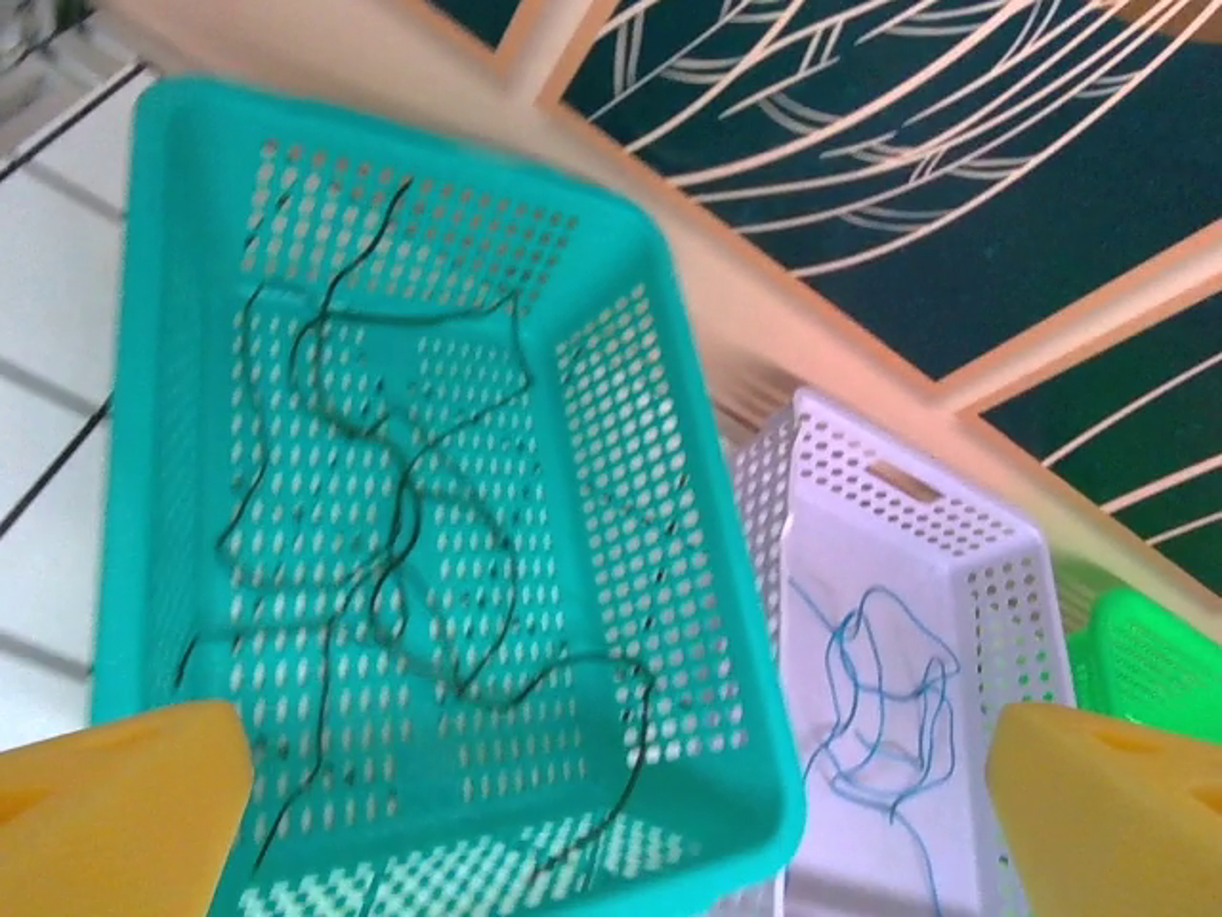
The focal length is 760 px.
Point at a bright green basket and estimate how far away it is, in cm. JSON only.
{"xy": [562, 511], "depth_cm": 44.0}
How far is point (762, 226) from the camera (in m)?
0.455
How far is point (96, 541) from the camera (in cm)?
31.9
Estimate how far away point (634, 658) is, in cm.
39.4
